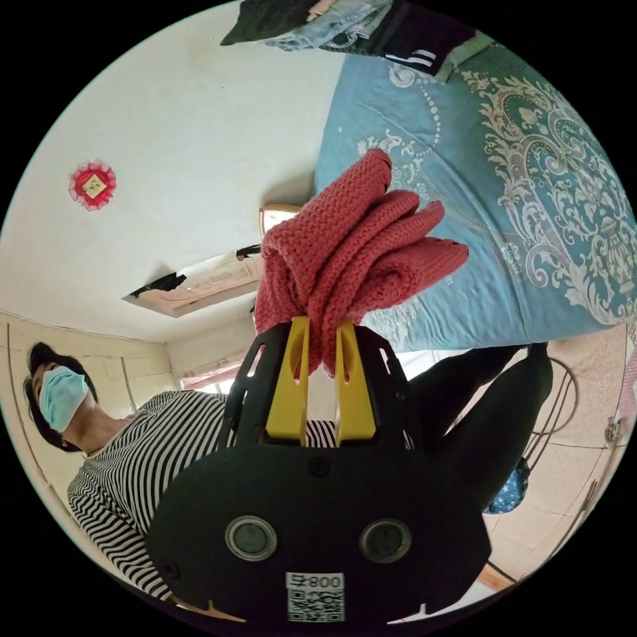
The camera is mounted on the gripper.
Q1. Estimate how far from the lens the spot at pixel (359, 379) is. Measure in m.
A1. 0.078

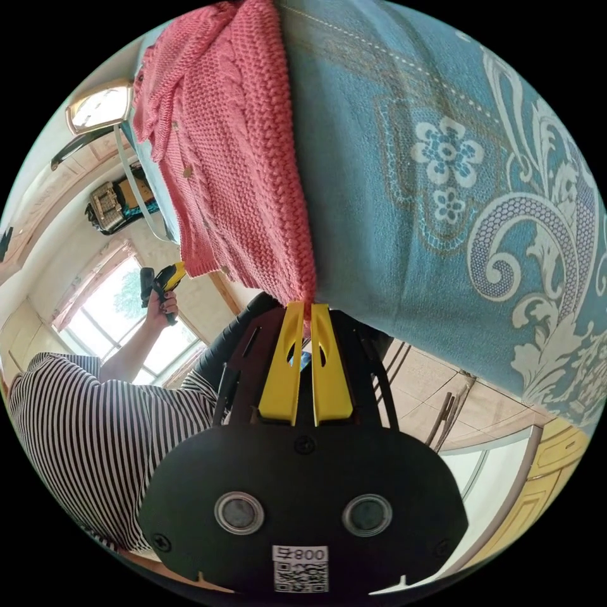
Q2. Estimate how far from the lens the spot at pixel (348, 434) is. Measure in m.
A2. 0.047

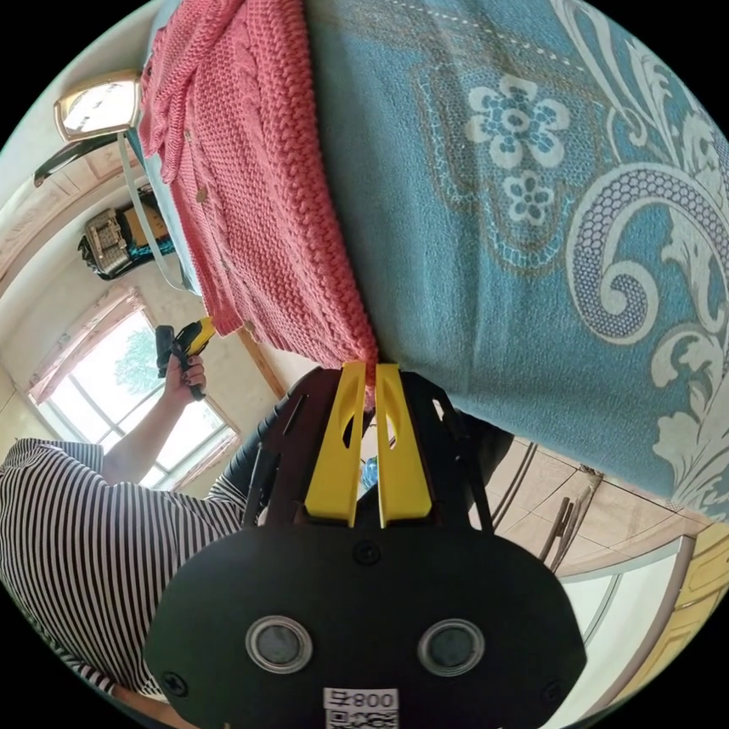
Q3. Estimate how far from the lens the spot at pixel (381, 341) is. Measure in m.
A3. 0.176

